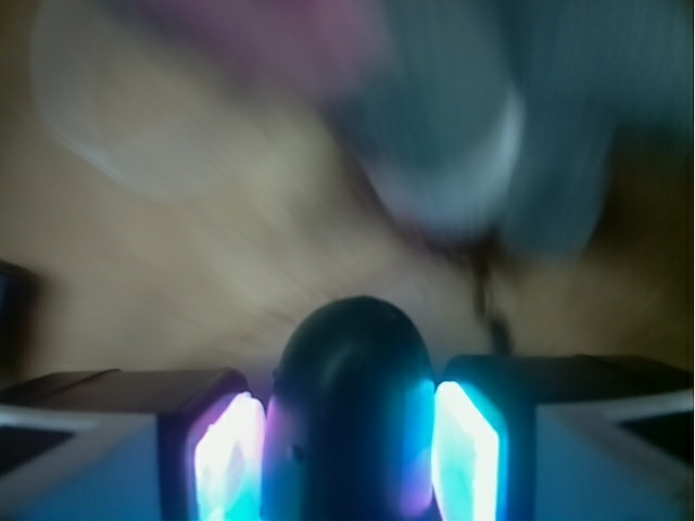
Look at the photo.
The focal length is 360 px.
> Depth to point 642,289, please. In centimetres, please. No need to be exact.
8 cm.
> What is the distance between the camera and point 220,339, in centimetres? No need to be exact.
8 cm.
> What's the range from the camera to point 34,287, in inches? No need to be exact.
3 in.
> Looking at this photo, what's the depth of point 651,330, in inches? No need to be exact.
3 in.
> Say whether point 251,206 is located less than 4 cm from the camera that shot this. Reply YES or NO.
NO.
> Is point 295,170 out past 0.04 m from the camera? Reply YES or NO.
YES.
